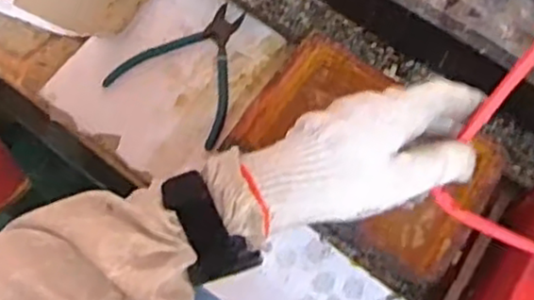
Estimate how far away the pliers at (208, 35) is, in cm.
64.7
